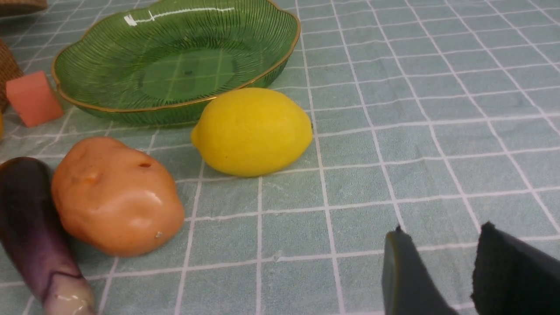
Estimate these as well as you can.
the lemon seen at 253,131 width (real) (m):
0.080
